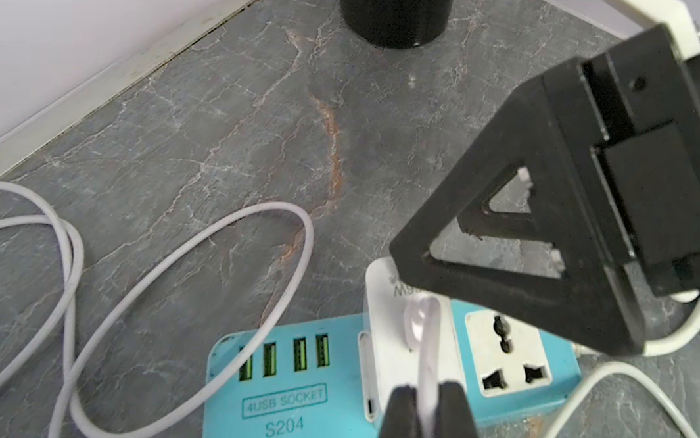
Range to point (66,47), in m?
0.307 m from the camera.
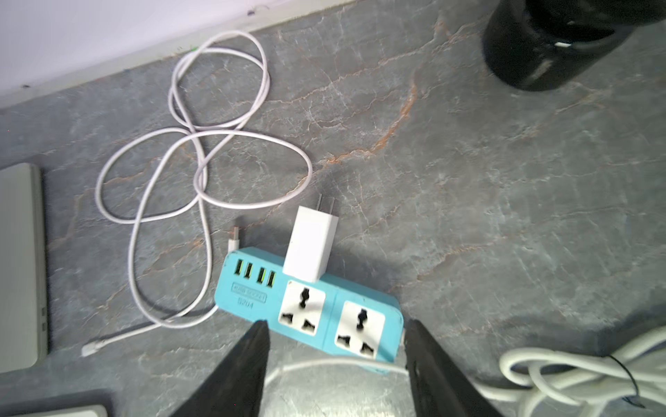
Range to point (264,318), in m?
0.195 m from the camera.
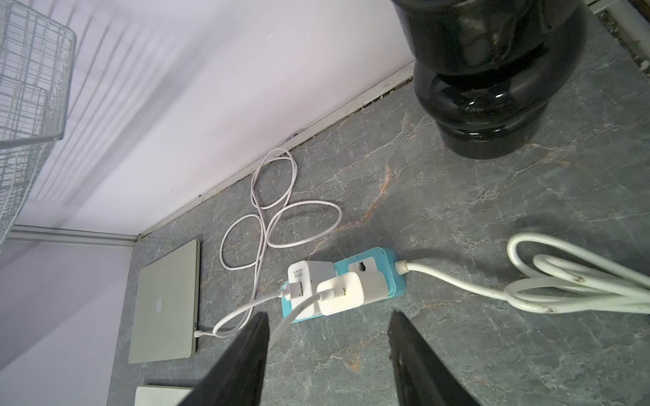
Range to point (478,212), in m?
0.222 m from the camera.
